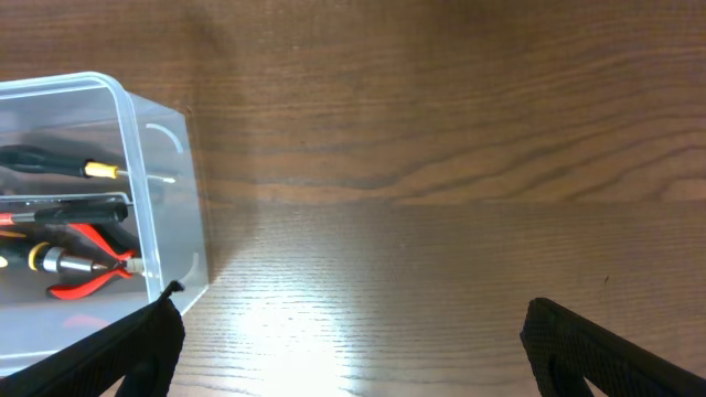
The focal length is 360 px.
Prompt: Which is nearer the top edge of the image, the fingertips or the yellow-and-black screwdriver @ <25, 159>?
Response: the yellow-and-black screwdriver @ <25, 159>

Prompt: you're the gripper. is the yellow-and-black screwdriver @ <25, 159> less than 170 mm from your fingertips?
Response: no

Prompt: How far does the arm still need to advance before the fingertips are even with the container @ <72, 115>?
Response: 240 mm

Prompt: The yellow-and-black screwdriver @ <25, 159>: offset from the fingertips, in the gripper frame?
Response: 282 mm to the left, 27 mm down and 219 mm forward

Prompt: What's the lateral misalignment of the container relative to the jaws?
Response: 246 mm to the left

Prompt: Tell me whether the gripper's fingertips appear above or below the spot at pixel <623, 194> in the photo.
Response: below

